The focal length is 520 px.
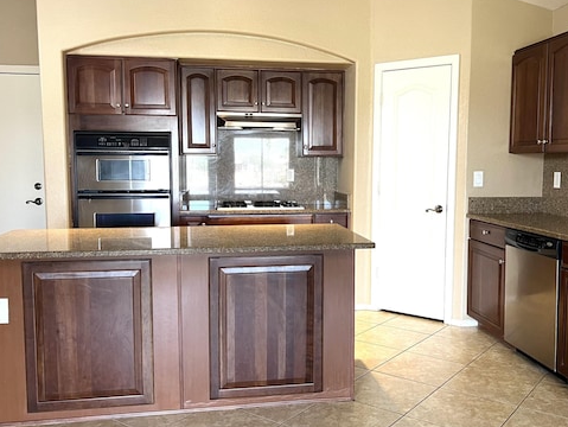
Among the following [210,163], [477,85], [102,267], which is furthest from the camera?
[210,163]

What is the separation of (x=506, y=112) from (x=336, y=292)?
7.63 ft

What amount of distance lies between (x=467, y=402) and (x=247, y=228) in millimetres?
1612

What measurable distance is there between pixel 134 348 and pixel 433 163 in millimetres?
2707

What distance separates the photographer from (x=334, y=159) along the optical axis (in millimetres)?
5021

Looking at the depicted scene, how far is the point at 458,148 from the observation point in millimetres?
4017

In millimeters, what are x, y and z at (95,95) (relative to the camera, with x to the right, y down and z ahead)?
(-1511, -950, 4271)

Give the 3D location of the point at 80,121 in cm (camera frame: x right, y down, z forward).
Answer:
(-166, -75, 435)

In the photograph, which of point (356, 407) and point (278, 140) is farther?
point (278, 140)

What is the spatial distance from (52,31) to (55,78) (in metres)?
0.35

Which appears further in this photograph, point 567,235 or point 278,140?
point 278,140

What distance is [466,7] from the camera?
393 cm

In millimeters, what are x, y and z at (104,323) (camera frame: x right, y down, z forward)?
(-881, 542, 2627)

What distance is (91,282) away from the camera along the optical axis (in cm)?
260

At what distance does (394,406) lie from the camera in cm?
277

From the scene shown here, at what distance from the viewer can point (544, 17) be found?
4076mm

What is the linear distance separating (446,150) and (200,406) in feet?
8.76

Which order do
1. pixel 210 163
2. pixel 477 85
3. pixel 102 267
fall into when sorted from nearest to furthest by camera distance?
1. pixel 102 267
2. pixel 477 85
3. pixel 210 163

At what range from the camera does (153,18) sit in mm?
4099

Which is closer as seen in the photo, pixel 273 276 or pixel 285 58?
pixel 273 276

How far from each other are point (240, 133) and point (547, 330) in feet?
10.3

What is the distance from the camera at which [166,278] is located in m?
2.65

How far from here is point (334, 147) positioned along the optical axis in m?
4.70
